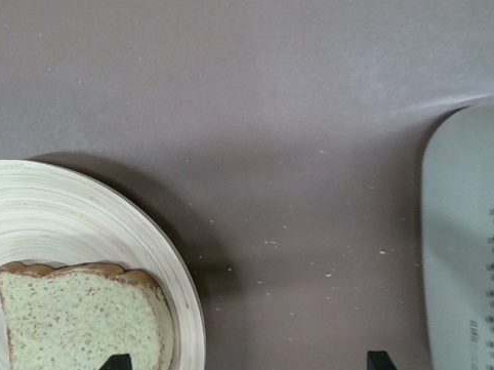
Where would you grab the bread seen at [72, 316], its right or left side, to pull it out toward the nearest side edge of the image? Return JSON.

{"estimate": "left"}

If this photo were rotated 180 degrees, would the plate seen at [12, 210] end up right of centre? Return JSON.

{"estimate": "yes"}

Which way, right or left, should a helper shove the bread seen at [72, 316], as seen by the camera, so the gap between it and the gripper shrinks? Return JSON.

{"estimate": "right"}

